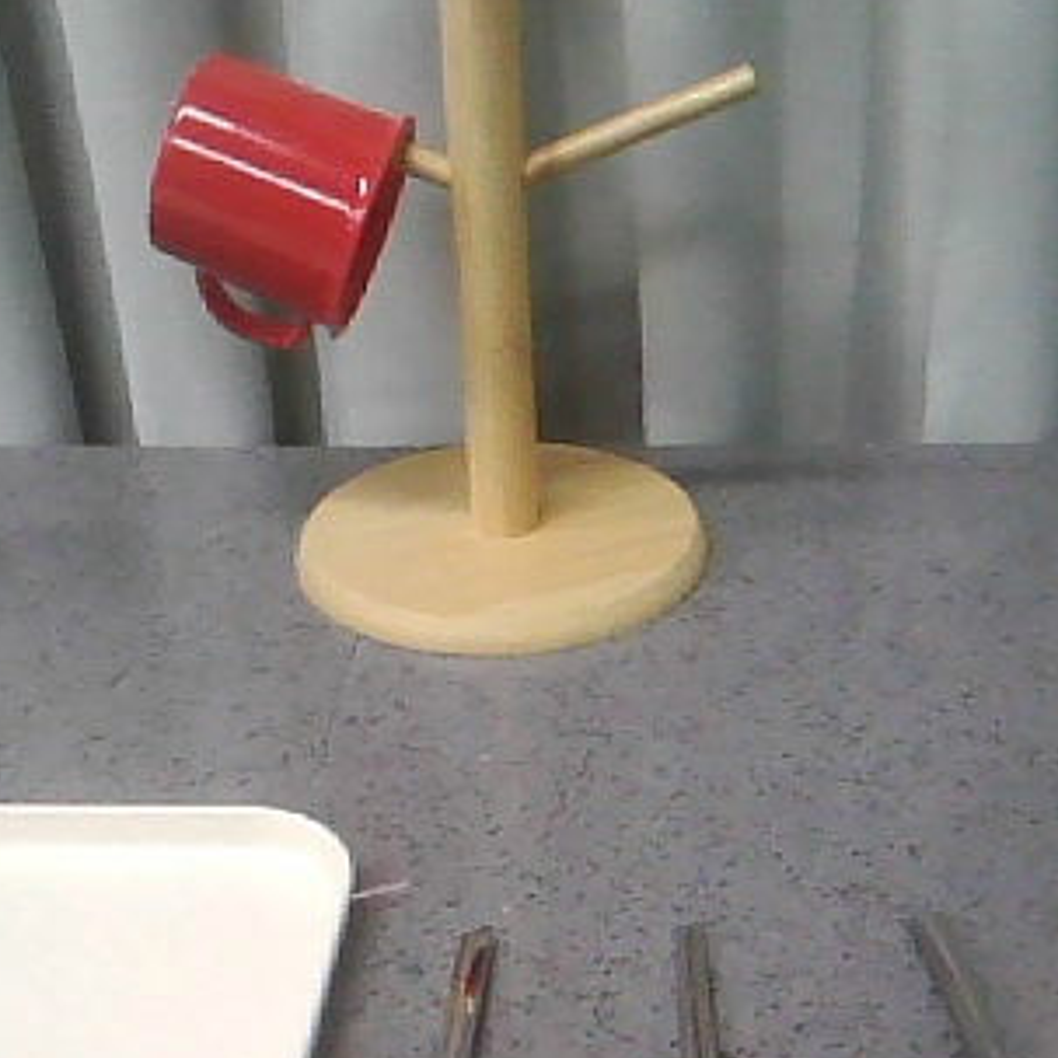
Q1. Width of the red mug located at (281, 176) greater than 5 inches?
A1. no

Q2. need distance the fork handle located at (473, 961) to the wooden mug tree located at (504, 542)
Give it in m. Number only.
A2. 0.216

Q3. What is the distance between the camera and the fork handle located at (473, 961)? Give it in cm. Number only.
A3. 44.6

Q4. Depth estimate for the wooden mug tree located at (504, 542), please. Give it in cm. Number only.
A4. 61.9

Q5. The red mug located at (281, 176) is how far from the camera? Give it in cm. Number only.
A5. 54.7

